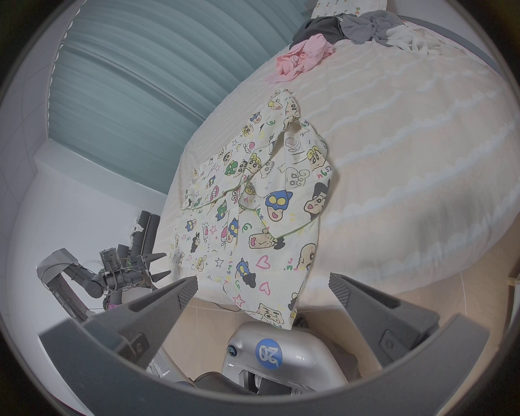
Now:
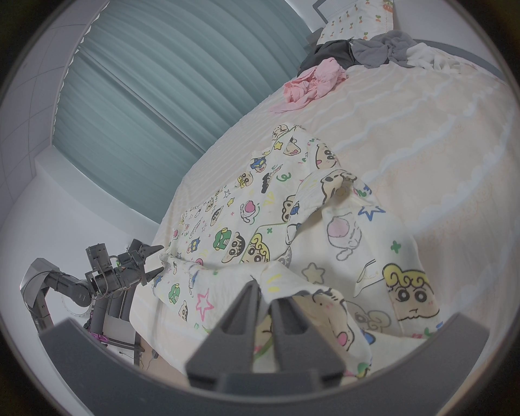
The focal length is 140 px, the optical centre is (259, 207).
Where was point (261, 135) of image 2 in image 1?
[257, 104]
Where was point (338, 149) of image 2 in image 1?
[308, 117]
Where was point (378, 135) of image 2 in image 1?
[336, 107]
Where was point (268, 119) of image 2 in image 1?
[263, 89]
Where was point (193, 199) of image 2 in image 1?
[200, 163]
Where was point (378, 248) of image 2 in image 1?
[312, 170]
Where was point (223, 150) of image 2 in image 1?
[223, 118]
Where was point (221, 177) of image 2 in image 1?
[224, 141]
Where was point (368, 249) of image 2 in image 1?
[308, 172]
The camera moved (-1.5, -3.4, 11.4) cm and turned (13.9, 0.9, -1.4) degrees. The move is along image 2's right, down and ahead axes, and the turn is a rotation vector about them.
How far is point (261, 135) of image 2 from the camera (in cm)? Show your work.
Same point in image 1: (257, 104)
Lens distortion: too large to triangulate
Depth by eye ≈ 44.6 cm
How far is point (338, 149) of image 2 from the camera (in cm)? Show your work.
Same point in image 1: (308, 117)
Lens distortion: too large to triangulate
Depth by eye ≈ 18.6 cm
